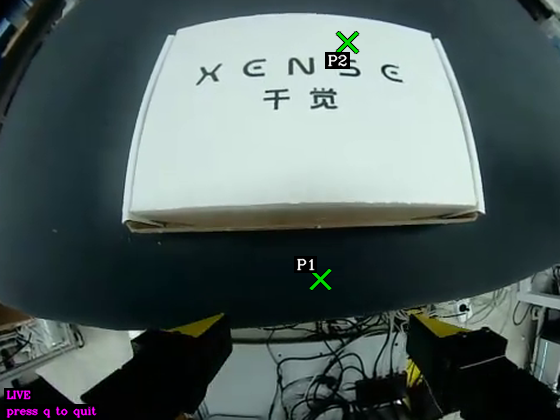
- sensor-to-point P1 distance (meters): 0.147
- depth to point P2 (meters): 0.123
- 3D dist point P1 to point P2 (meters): 0.149
